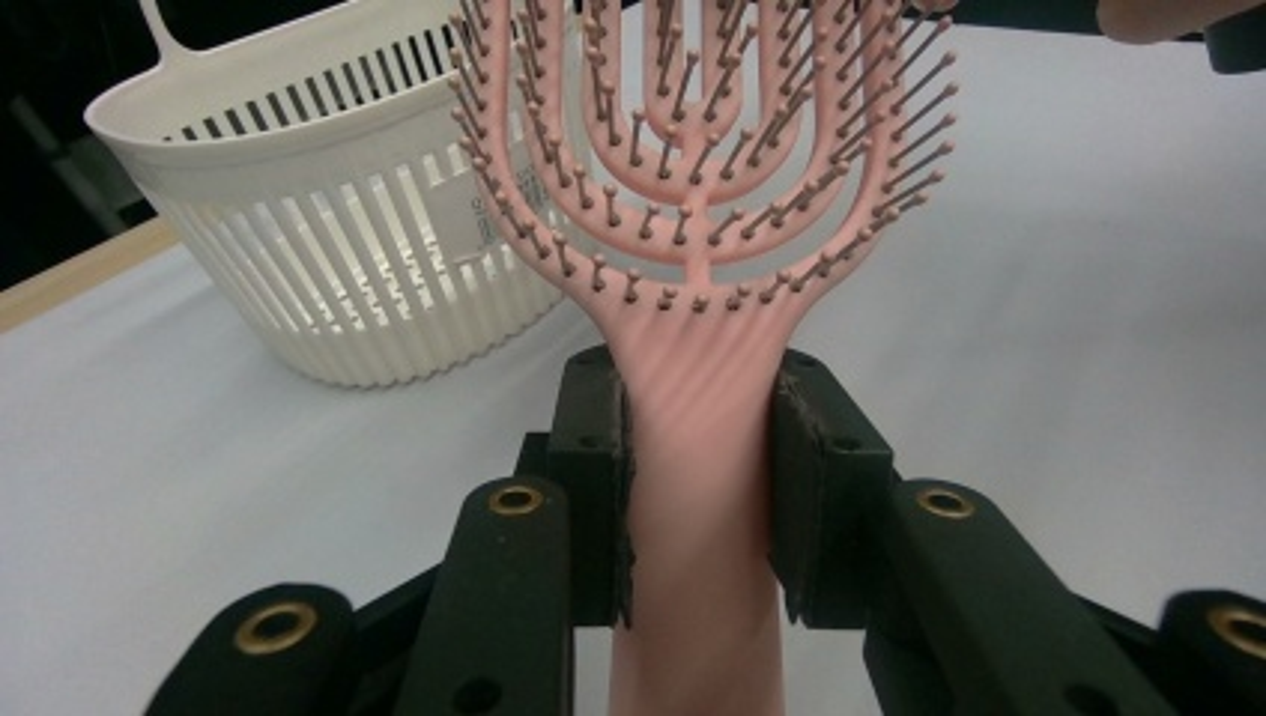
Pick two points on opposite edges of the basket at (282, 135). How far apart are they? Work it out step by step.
Actual size ~ 13.6 cm
Edge pixels: (257, 36), (392, 384)
Size in the image = sqrt((392 - 257)**2 + (384 - 36)**2) = 373 px
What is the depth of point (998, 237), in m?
0.267
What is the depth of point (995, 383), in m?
0.214
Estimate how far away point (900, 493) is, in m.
0.072
